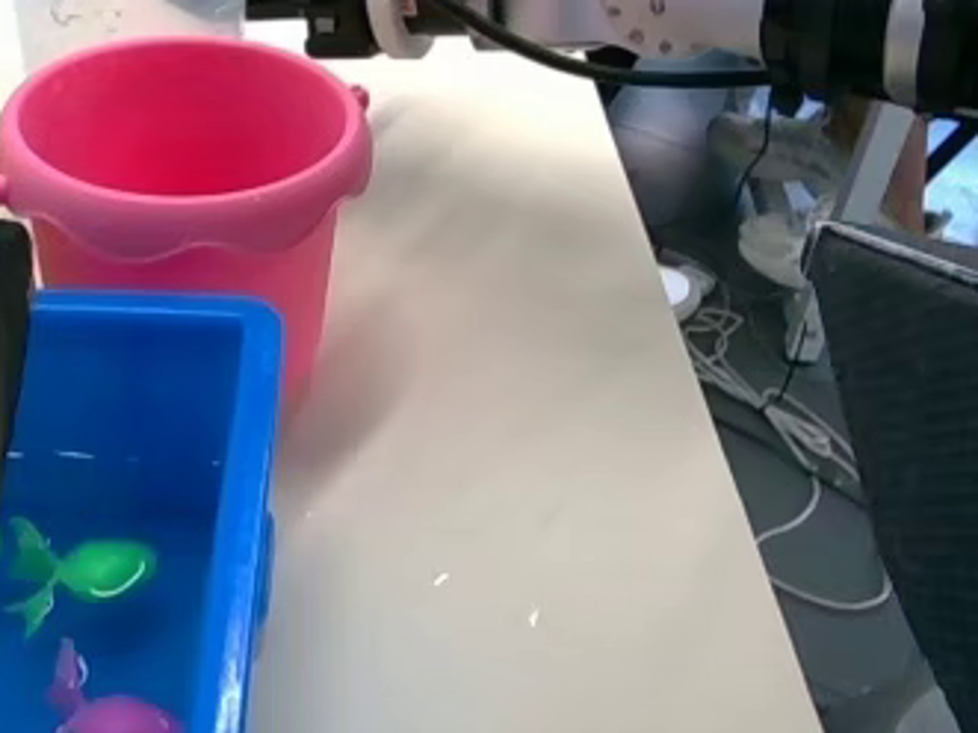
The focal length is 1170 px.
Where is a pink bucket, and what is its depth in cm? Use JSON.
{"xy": [163, 164], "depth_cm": 40.6}
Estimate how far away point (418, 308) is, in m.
0.438
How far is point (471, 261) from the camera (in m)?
0.461
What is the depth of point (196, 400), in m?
0.306
